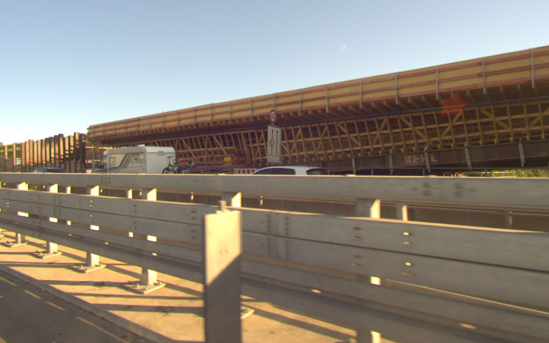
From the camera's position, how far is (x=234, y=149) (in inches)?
1159

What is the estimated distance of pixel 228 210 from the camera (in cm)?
1027

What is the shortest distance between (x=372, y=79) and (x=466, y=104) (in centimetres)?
433

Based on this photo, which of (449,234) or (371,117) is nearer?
(449,234)

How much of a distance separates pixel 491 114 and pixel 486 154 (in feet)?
6.19

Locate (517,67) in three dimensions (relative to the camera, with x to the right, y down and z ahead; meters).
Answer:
(9.65, -4.05, 15.87)

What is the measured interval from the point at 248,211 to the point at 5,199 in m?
5.44

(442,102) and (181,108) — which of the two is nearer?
(442,102)

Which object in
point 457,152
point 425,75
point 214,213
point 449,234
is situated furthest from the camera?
point 457,152

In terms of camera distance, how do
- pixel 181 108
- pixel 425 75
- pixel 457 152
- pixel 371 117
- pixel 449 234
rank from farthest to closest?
pixel 181 108, pixel 371 117, pixel 457 152, pixel 425 75, pixel 449 234

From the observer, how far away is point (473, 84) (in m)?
16.8

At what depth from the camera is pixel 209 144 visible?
1140 inches

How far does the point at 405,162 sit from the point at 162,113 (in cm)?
1827

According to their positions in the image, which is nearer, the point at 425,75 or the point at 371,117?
the point at 425,75

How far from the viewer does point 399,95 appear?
60.7 feet

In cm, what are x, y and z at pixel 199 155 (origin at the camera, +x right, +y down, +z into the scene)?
(-572, -114, 2831)

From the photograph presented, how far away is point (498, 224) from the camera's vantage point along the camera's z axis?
2.20 m

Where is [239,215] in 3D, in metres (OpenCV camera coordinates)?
(-0.93, 1.11, 9.88)

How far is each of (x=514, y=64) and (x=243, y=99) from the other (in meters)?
14.3

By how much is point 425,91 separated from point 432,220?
16985mm

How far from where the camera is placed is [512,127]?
18201 mm

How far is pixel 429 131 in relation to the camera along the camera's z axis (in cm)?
2243

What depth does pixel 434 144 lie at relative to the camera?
2059 cm
